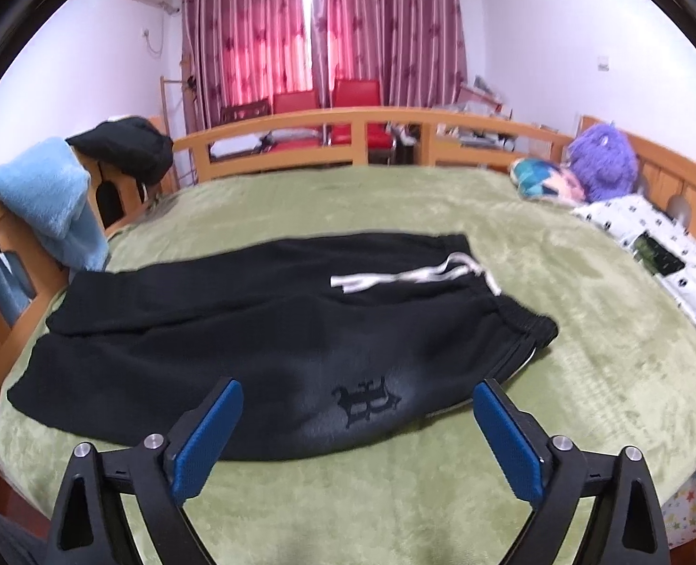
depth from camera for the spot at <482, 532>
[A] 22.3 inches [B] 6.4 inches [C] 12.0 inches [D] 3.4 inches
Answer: B
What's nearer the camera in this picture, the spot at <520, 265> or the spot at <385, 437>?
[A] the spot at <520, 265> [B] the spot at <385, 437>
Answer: B
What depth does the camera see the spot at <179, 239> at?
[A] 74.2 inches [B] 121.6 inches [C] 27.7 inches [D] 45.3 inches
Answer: C
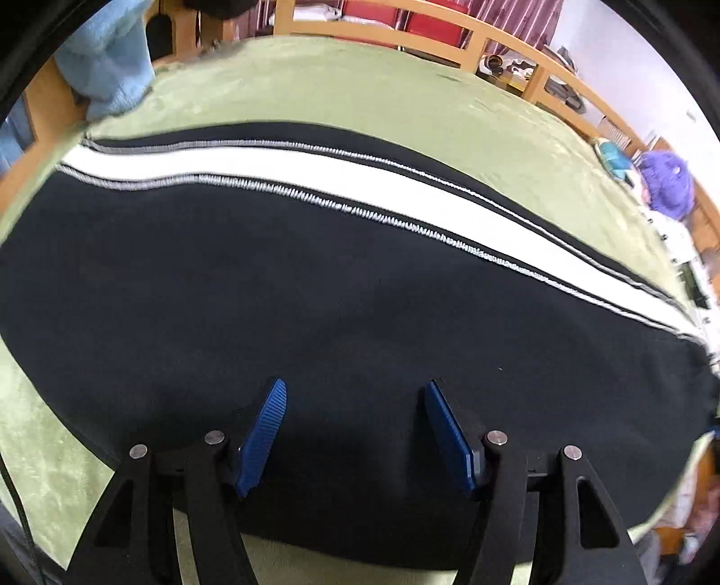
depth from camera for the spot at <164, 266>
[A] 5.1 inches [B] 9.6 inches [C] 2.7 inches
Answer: A
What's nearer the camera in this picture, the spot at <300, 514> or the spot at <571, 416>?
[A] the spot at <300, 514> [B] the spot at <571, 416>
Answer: A
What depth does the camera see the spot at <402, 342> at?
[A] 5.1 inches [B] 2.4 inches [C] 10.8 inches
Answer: A
